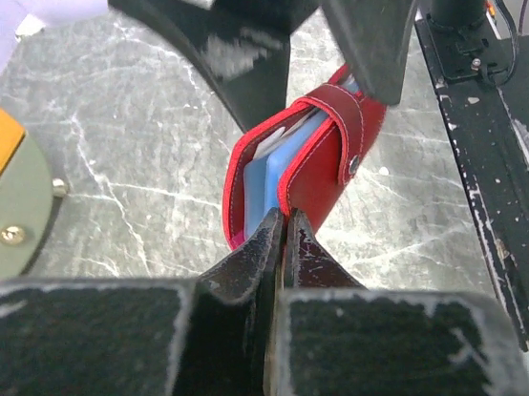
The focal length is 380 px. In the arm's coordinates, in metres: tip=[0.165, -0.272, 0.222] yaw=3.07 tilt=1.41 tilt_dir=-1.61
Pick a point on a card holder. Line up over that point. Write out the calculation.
Card holder: pixel (310, 158)
Where the gripper would land: (364, 316)
Gap right in the image: about 0.005 m (measured parallel to the ground, though from here the point appears left of the landing spot)
Gap up in the image: about 0.020 m
Image right, in the arm's axes = (cos(yaw), sin(yaw)) = (cos(3.07), sin(3.07)) = (-0.997, 0.072)
Image up, in the arm's axes = (-sin(yaw), cos(yaw)) = (-0.072, -0.997)
Move = gap right * image right + gap up * image up = 0.005 * (-0.997, 0.072) + 0.020 * (-0.072, -0.997) = (-0.006, -0.020) m
New position = tip + move = (0.165, -0.272) + (-0.006, -0.020) = (0.159, -0.292) m
Distance to move = sqrt((-0.006)^2 + (-0.020)^2) = 0.021 m
Lined up before the move (within 0.02 m)? 0.021 >= 0.02, so no
